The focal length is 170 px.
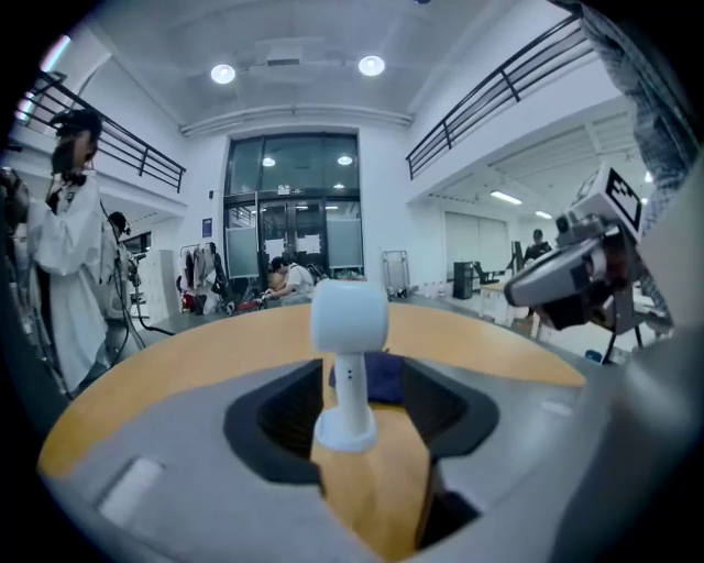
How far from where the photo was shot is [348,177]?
326.7 cm

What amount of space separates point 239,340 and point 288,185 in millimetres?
3616

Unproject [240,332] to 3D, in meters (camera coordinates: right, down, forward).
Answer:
(-0.326, 0.150, 0.397)

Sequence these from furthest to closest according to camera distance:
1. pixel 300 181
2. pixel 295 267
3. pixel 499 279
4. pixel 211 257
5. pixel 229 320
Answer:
pixel 499 279, pixel 300 181, pixel 211 257, pixel 295 267, pixel 229 320

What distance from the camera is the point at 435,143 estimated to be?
2.388 m

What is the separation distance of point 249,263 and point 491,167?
468.1 centimetres

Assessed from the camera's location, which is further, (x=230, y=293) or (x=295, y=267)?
(x=230, y=293)

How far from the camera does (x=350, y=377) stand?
0.109 meters

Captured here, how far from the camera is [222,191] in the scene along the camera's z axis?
265.3 cm

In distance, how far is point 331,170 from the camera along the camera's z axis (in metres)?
3.183

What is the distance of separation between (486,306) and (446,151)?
8.515 feet

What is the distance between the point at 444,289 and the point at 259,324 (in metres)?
4.102

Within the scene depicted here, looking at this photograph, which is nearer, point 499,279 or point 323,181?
point 323,181

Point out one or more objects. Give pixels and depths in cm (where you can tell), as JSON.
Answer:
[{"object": "cloth", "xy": [382, 377], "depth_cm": 21.3}, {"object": "white coat", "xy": [66, 254]}, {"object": "fan", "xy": [349, 364], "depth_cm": 10.8}]

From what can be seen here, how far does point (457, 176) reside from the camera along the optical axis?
6.979 feet

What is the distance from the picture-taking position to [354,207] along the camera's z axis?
11.177 ft

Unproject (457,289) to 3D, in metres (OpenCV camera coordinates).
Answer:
(2.433, 0.253, 3.658)

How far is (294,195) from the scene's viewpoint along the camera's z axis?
121.16 inches
